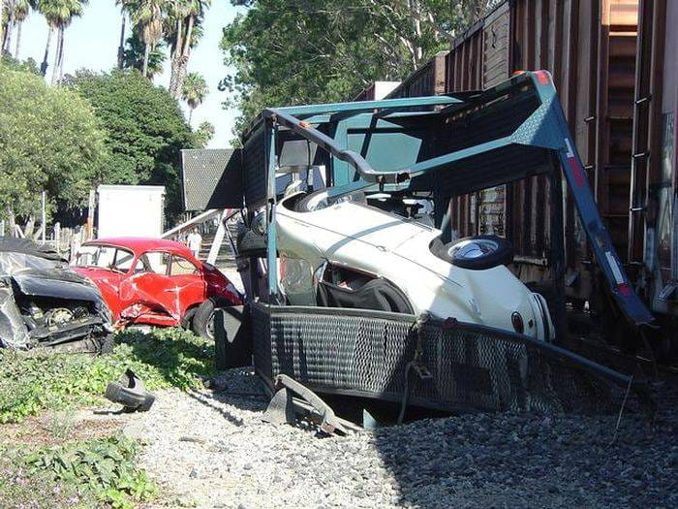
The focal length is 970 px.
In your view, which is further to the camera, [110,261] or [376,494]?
[110,261]

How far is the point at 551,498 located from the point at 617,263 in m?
2.08

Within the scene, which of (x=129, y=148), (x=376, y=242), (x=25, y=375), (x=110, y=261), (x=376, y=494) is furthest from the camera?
(x=129, y=148)

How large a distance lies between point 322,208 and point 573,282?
8.59 feet

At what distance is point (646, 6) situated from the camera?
7199 mm

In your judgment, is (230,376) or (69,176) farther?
(69,176)

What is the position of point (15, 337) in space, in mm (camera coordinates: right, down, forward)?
(-3242, 836, 9688)

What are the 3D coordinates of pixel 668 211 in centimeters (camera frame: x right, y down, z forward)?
(227, -29, 665)

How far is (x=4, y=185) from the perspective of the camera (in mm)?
31203

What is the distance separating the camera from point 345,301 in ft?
22.2

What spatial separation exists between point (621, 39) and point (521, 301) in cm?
300

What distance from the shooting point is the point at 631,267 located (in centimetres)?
737

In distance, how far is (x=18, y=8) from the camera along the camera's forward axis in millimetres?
59281

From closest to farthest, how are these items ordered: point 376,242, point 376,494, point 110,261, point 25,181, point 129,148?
1. point 376,494
2. point 376,242
3. point 110,261
4. point 25,181
5. point 129,148

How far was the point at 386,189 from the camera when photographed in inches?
332

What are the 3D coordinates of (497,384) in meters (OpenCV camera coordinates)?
(0.96, 0.79, 5.88)

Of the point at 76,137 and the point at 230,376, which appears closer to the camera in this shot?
the point at 230,376

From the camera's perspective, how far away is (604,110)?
8.20 meters

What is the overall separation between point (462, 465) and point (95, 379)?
15.5ft

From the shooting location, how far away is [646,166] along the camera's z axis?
7168 millimetres

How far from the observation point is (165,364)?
10148mm

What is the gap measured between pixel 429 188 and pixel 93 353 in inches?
159

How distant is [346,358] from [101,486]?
1.96m
